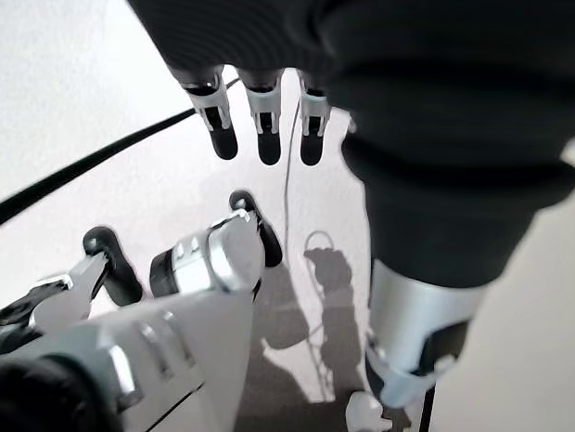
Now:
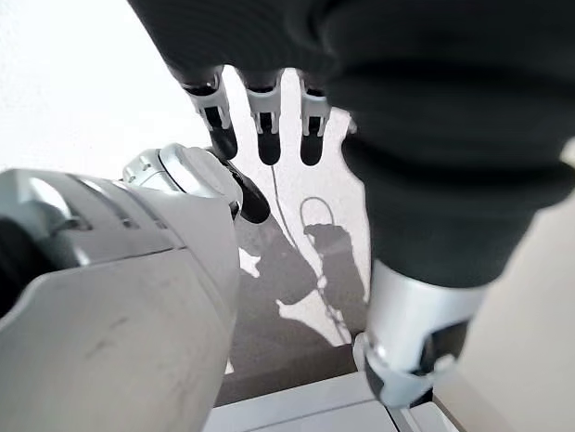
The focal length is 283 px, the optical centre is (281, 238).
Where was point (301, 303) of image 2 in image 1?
[291, 349]
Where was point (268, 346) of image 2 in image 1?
[254, 389]
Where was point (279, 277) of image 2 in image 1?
[277, 321]
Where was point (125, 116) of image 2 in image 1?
[164, 152]
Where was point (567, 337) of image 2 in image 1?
out of view
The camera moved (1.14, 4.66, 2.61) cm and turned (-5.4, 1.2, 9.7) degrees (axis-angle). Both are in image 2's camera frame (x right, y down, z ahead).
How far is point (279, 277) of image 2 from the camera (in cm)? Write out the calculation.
Same point in image 1: (277, 321)
Lens distortion: small
With the camera's turn undone = (277, 321) rotated by (5.4, -1.2, -9.7) degrees = (283, 293)
Disparity in y = 293 - 277 = 16 px
Pixels from centre = 293 - 238 = 55 px
Depth = (focal length * move down - pixels from centre * move ahead) / disparity = (283 * 4.66 - 55 * 2.61) / 16 = (1318.78 - 143.55) / 16 = 1175.23 / 16 = 73.5 cm
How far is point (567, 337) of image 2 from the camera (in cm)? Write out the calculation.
Same point in image 1: out of view, so can't triangulate
Depth ≈ 46.4 cm
